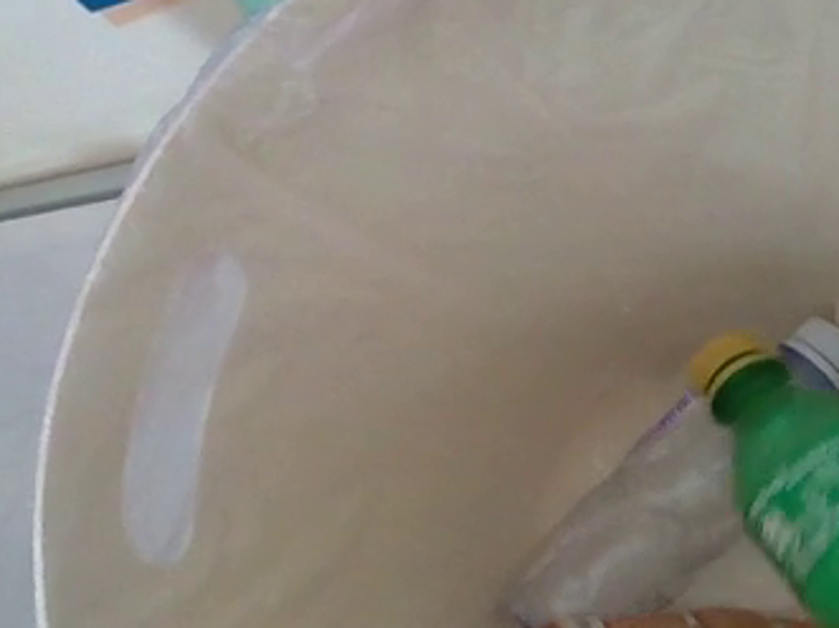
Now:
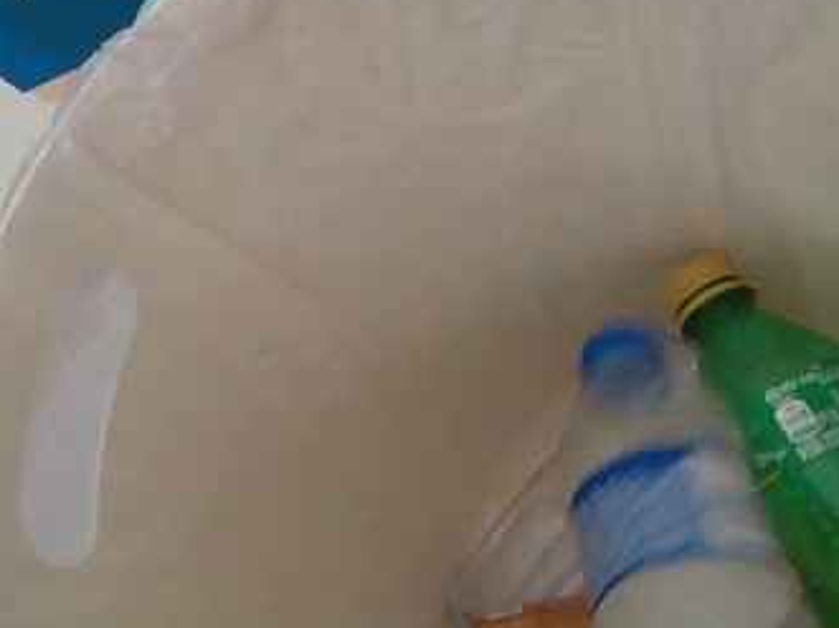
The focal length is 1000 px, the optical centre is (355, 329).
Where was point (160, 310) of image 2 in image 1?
[269, 296]
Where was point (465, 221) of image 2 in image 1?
[577, 219]
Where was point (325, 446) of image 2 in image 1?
[408, 437]
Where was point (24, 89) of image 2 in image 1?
[93, 9]
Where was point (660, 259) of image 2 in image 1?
[766, 272]
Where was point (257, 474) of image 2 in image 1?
[343, 466]
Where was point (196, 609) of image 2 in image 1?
[282, 608]
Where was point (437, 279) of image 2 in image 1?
[538, 275]
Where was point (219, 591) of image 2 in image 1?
[303, 589]
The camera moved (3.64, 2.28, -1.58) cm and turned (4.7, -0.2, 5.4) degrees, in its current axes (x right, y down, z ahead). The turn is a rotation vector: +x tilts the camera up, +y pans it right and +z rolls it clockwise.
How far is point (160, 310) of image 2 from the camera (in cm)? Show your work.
Same point in image 1: (269, 296)
Lens distortion: small
Without the rotation = (269, 296) rotated by (-4.7, 0.2, -5.4) degrees = (274, 386)
Disparity in x = 274 - 160 = 114 px
Pixels from centre = 274 - 355 = -81 px
Depth = (focal length * move right - pixels from centre * move ahead) / disparity = (1000 * 3.64 - (-81) * (-1.58)) / 114 = (3640 - 127.98) / 114 = 3512.02 / 114 = 30.8 cm
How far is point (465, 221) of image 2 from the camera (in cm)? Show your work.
Same point in image 1: (577, 219)
Lens distortion: small
Without the rotation = (577, 219) rotated by (-4.7, 0.2, -5.4) degrees = (572, 281)
Disparity in x = 572 - 465 = 107 px
Pixels from centre = 572 - 355 = 217 px
Depth = (focal length * move right - pixels from centre * move ahead) / disparity = (1000 * 3.64 - 217 * (-1.58)) / 107 = (3640 - (-342.86)) / 107 = 3982.86 / 107 = 37.2 cm
